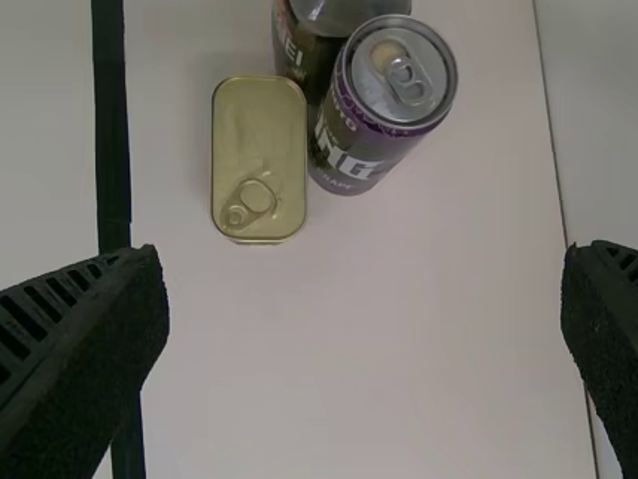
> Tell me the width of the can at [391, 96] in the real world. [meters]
0.053 m
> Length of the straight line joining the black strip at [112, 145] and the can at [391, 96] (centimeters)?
20.8 cm
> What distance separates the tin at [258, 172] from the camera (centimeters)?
34.4 cm
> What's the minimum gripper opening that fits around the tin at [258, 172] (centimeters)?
5.4 cm
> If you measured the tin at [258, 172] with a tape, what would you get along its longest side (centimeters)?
9.9 cm
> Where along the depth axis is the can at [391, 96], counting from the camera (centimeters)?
26.3 cm
